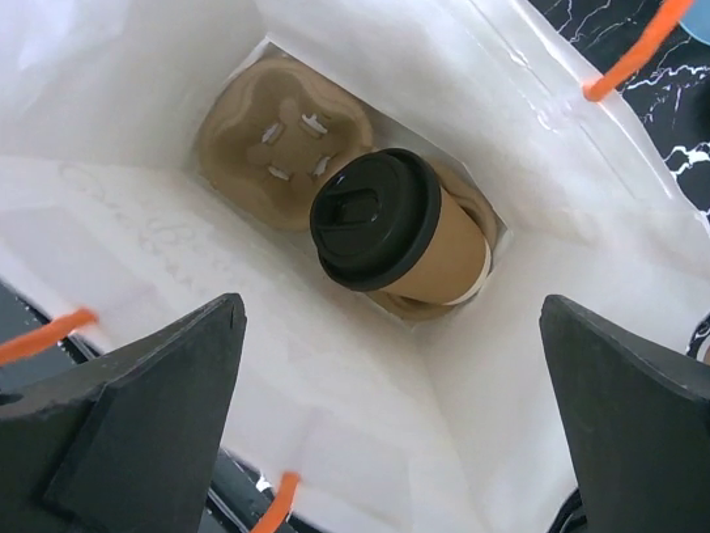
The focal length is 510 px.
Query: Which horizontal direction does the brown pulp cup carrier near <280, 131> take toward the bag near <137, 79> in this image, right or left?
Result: left
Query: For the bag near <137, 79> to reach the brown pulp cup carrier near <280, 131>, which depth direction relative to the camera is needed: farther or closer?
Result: farther
